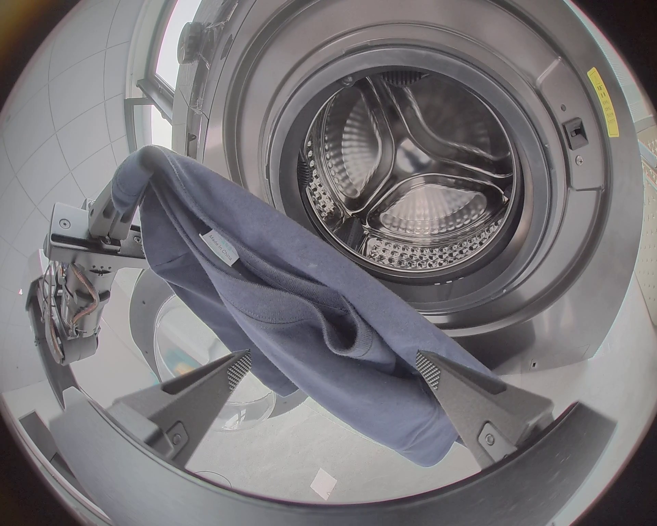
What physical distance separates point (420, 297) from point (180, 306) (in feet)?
1.351

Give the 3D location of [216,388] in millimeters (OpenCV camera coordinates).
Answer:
(-52, 57, 62)

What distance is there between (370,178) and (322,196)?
0.462 ft

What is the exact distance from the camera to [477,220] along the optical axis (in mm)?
357

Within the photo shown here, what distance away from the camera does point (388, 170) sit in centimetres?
38.5

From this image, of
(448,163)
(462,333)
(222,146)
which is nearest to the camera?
(222,146)

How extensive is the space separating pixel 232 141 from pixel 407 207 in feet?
1.406

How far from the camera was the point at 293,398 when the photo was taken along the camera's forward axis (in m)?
0.337

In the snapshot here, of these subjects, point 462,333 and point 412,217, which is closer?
point 462,333

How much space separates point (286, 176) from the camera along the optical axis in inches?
8.41

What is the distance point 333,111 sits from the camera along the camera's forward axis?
344 millimetres

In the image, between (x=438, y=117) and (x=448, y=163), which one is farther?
(x=448, y=163)

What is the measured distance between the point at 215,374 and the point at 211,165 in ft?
0.967

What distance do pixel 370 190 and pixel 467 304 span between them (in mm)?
373

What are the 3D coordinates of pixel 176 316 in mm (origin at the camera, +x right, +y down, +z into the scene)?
(-282, 99, 256)

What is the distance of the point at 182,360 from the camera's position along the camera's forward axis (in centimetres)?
27.0

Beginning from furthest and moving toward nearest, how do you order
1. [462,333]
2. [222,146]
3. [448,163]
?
1. [448,163]
2. [462,333]
3. [222,146]

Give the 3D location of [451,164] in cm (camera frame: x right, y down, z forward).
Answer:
(27.2, -21.7, 31.3)

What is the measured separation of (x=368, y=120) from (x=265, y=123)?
0.956ft

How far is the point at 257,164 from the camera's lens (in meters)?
0.205

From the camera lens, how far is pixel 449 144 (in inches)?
11.21

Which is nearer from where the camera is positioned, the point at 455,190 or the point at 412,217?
the point at 455,190

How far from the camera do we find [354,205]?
0.521 m
